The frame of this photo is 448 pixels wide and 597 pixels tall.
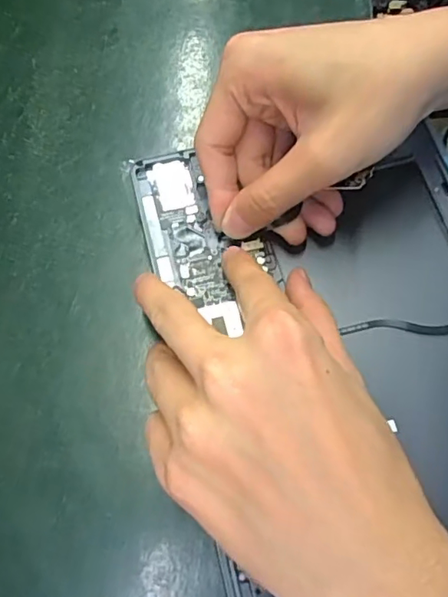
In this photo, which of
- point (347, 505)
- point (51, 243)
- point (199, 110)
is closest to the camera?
point (347, 505)

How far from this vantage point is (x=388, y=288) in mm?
275

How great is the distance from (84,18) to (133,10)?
0.036 meters

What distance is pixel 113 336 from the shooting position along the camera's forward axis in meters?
0.282

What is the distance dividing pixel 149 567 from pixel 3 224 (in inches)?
7.85

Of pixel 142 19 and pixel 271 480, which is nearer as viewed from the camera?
pixel 271 480

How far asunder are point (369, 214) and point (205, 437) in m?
0.165

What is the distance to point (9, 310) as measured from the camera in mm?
284

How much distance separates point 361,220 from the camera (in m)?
0.286

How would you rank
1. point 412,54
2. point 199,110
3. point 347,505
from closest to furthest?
point 347,505
point 412,54
point 199,110

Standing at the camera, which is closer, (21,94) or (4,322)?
(4,322)

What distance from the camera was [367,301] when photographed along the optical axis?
27.1 cm

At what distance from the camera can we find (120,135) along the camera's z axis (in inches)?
12.77

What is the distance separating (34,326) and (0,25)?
0.221 metres

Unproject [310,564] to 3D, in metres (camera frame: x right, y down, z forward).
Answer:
(0.027, 0.082, 0.171)

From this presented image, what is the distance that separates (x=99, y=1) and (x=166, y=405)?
0.303 meters

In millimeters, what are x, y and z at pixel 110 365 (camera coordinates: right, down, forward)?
(-60, 35, 279)

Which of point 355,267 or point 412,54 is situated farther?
point 355,267

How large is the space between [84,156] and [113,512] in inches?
7.93

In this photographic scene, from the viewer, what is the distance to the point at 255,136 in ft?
0.844

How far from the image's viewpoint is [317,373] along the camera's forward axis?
181 mm

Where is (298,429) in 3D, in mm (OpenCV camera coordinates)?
(24, 42, 176)

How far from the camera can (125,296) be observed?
0.288m
